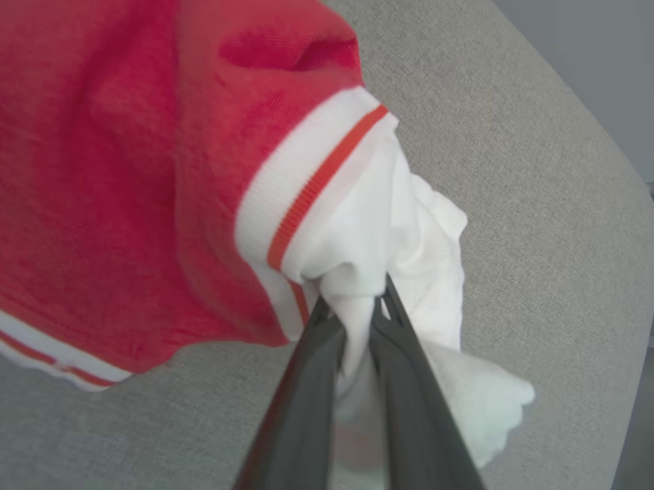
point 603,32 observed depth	37.4 cm.
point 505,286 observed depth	20.8 cm.
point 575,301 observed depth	23.7 cm.
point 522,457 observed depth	20.7 cm.
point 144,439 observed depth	13.6 cm.
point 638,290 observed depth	28.2 cm.
